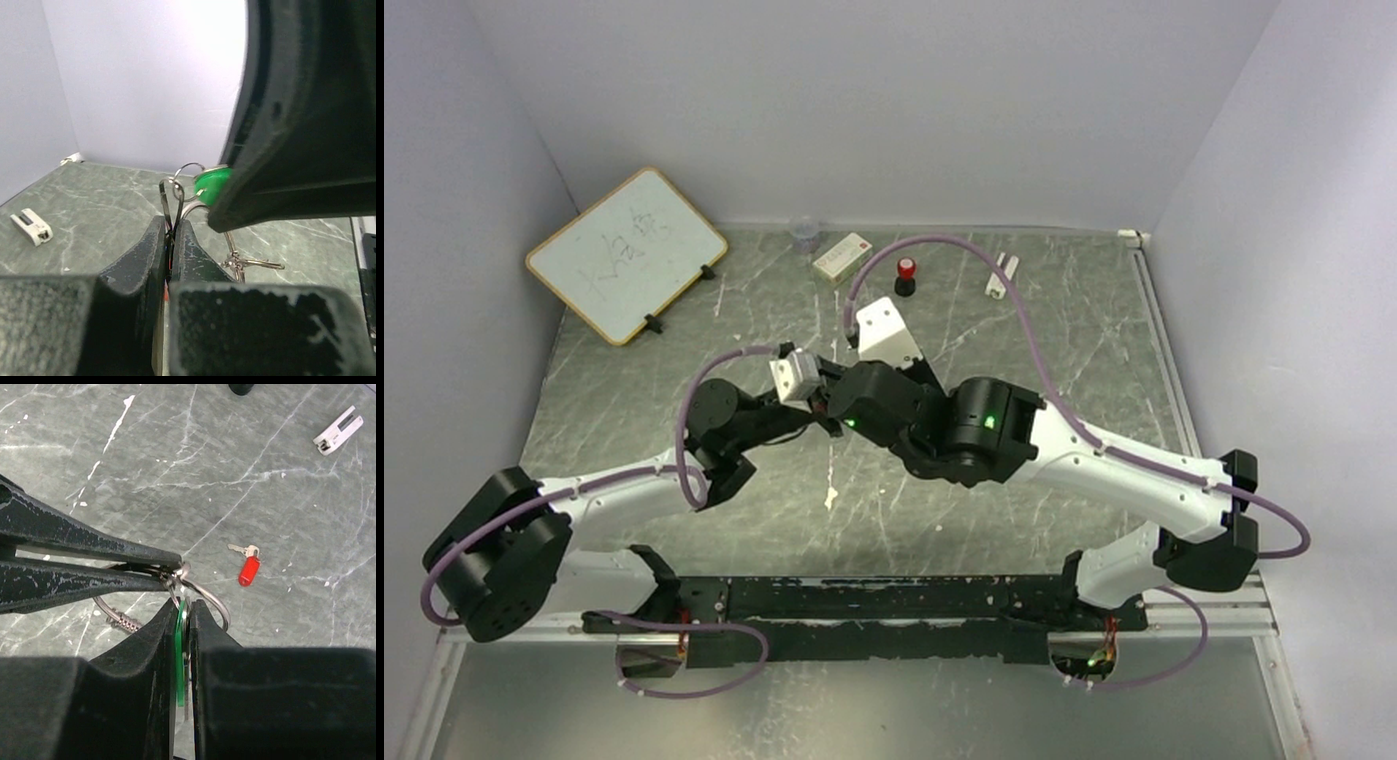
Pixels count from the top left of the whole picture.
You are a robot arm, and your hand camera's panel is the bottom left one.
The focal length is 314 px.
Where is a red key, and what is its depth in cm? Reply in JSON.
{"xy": [248, 569], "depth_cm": 46.9}
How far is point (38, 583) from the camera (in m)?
0.10
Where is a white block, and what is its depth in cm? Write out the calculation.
Pixel: (338, 430)
Edges: (331, 422), (346, 440)
Apparent size = sqrt((346 - 331)^2 + (440 - 422)^2) = 23 px
Real size ≈ 3.9 cm
Depth = focal length * real size / apparent size = 314 * 3.9 / 23 = 53.2 cm
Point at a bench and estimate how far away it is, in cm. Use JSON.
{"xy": [296, 505], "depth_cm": 51.5}
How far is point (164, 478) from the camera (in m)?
0.44
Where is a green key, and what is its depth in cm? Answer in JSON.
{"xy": [181, 652], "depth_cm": 11.6}
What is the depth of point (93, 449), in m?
0.41
